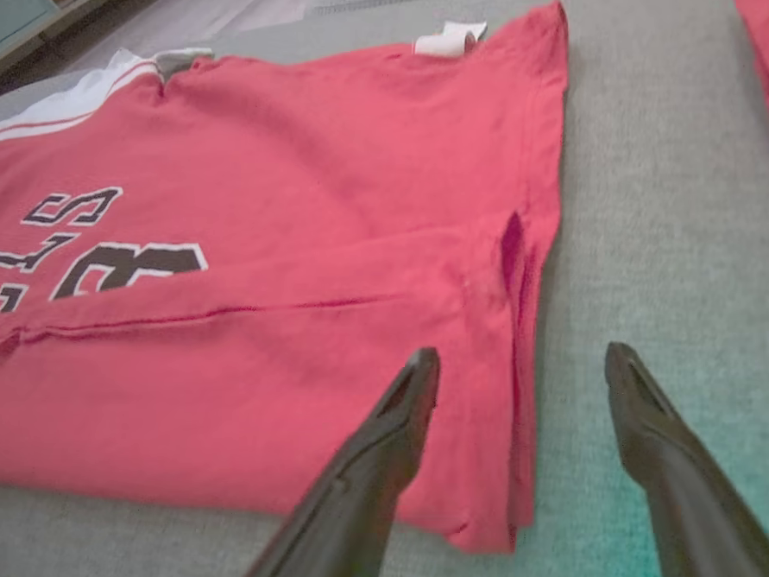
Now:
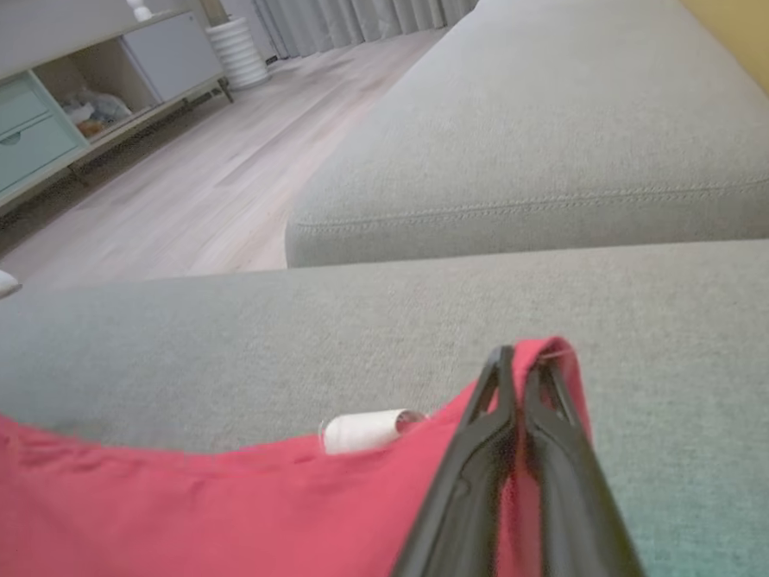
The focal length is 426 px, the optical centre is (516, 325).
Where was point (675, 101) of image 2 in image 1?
out of view
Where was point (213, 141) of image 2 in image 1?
[187, 7]
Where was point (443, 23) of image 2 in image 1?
out of view
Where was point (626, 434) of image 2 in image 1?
[584, 19]
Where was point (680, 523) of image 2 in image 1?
[611, 41]
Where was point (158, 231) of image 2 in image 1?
hidden
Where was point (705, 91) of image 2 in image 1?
out of view
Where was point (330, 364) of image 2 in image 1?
[380, 22]
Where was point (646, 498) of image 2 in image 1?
[592, 36]
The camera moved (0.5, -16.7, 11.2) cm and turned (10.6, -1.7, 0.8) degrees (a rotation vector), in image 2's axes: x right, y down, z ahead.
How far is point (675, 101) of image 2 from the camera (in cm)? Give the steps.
Match in image 1: out of view, so can't triangulate
Estimated depth ≈ 43.3 cm
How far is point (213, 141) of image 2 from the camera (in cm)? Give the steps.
Match in image 1: (187, 7)
Lens distortion: too large to triangulate
Estimated depth ≈ 197.5 cm
